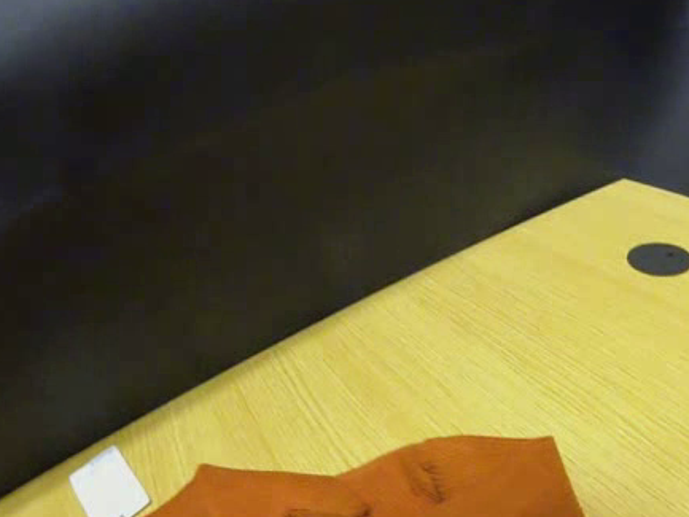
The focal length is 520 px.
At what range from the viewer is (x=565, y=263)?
0.363 meters

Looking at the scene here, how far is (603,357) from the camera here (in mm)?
259

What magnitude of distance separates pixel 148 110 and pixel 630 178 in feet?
1.417

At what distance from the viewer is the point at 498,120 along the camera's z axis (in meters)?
0.346

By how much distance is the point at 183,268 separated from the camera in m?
0.299

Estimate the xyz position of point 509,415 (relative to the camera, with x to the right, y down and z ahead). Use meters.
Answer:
(0.084, 0.092, 0.240)

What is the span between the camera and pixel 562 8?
1.073 ft

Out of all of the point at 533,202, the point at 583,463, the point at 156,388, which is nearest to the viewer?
the point at 583,463

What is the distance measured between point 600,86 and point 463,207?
0.591 ft

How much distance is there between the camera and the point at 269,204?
30.5 centimetres

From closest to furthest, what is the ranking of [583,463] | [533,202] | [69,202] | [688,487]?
[688,487], [583,463], [69,202], [533,202]

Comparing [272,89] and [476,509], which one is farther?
[272,89]

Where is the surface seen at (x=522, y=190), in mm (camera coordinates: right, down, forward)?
(139, -66, 389)

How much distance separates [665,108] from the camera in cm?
43.0

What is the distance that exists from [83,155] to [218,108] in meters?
0.077

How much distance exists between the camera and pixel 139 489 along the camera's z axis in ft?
0.877

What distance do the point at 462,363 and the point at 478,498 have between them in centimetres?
11.4

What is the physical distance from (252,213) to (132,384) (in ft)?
0.484

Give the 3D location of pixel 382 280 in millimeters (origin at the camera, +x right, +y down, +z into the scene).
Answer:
(27, 18, 364)

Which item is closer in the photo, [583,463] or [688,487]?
[688,487]

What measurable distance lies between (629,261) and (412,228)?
16.8 cm

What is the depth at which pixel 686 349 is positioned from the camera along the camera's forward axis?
242 millimetres

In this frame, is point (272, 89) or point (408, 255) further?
point (408, 255)
